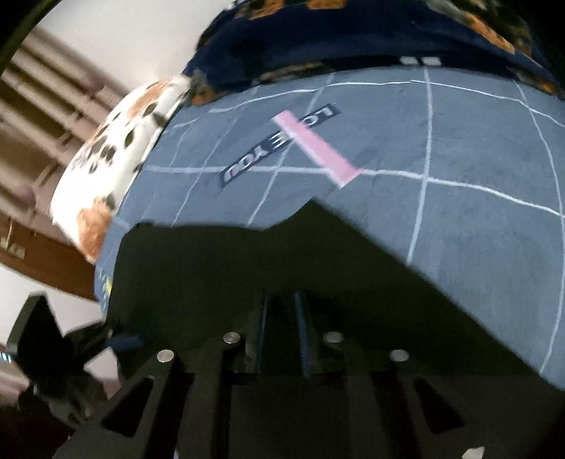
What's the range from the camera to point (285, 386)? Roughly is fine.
Approximately 10 centimetres.
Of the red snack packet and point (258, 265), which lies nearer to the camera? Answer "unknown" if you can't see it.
unknown
